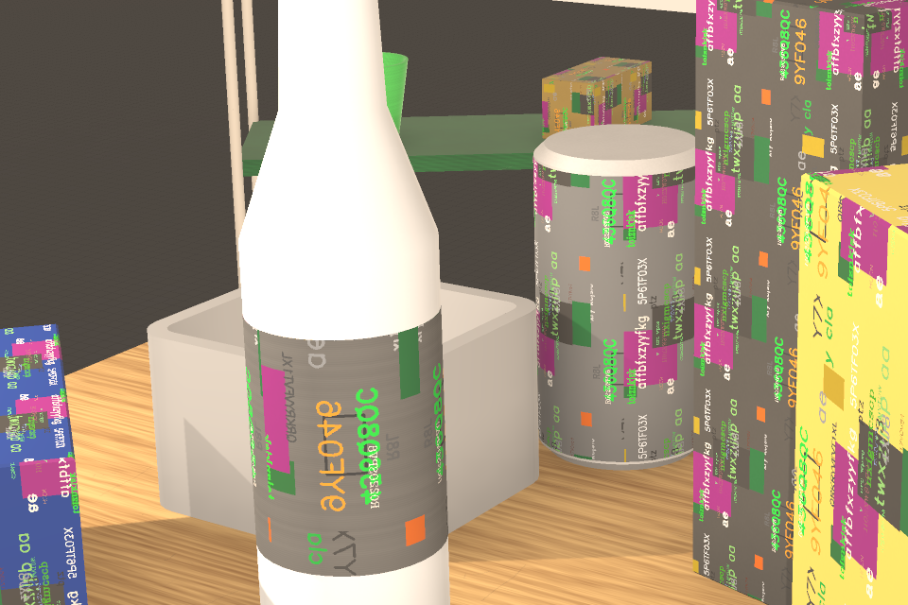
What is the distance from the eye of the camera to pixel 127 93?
4888 mm

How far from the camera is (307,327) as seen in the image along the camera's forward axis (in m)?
0.63

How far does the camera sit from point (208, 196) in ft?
13.16

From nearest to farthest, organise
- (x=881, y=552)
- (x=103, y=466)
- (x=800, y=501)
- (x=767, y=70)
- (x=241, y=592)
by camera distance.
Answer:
(x=881, y=552)
(x=800, y=501)
(x=767, y=70)
(x=241, y=592)
(x=103, y=466)

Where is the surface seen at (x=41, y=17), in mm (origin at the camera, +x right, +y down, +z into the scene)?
(-1102, -761, 5832)

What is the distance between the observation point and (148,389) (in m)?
0.94

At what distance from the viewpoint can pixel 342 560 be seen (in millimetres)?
655

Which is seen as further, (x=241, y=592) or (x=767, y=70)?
(x=241, y=592)

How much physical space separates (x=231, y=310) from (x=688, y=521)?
190 millimetres

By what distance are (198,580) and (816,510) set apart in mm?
299

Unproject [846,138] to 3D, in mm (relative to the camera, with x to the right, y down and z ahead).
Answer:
(117, -49, 649)

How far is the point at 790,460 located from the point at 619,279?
0.13 metres

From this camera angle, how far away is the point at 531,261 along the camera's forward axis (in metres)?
3.56

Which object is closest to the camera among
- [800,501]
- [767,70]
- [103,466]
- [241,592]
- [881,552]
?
[881,552]

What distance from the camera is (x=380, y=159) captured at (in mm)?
633

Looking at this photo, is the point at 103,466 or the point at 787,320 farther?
the point at 103,466

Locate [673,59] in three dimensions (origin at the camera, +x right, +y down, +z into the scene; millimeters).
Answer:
(511, -566, 5078)

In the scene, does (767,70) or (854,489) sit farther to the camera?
(767,70)

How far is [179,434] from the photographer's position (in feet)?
2.61

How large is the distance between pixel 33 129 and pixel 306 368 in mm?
4033

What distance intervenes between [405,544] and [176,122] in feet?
13.13

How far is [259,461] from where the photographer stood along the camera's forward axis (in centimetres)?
66.2

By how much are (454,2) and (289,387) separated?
529.9cm
